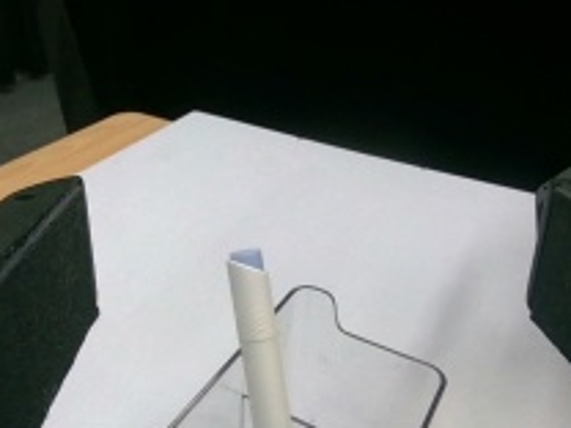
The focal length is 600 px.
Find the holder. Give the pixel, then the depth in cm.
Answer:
(402,385), 21.7 cm

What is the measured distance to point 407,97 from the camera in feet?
2.634

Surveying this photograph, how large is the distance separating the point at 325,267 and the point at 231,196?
0.120 m

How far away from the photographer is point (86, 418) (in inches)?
11.39

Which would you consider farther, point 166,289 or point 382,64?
point 382,64

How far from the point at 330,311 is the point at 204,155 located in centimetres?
36.3

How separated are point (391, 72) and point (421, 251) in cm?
42.8

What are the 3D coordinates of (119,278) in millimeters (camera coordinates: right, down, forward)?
(-110, 43, 391)

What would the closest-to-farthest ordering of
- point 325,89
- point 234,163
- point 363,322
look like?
point 363,322 < point 234,163 < point 325,89

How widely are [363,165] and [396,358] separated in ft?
1.184

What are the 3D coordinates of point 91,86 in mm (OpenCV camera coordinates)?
(-457, -300, 1405)

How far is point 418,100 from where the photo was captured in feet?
2.611

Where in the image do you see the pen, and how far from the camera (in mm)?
[262,374], 185 mm

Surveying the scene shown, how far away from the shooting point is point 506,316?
1.237 feet

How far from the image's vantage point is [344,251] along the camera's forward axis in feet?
1.428

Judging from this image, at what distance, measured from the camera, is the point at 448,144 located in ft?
2.593

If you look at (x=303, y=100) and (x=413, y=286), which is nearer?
(x=413, y=286)

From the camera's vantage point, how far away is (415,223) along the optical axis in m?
0.474

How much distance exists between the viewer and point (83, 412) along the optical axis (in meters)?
0.293
